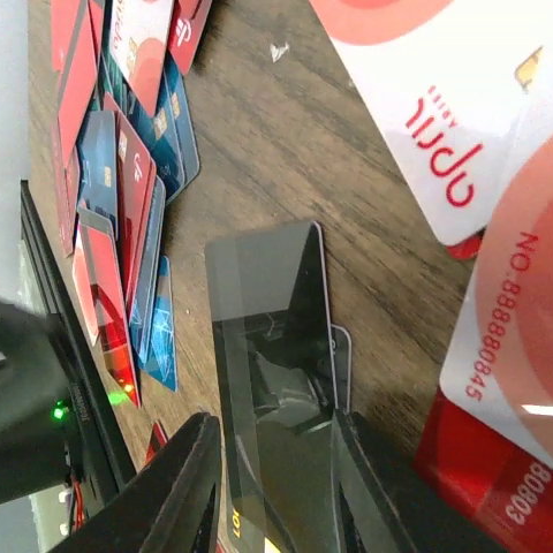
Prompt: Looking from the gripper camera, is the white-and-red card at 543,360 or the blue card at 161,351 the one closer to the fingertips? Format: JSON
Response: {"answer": "white-and-red card"}

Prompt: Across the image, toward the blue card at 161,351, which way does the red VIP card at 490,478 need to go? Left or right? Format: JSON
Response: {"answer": "left"}

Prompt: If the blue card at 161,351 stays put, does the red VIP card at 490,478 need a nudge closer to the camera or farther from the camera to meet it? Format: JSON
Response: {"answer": "farther"}

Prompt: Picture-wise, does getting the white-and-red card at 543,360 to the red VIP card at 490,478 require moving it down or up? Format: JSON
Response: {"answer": "down"}

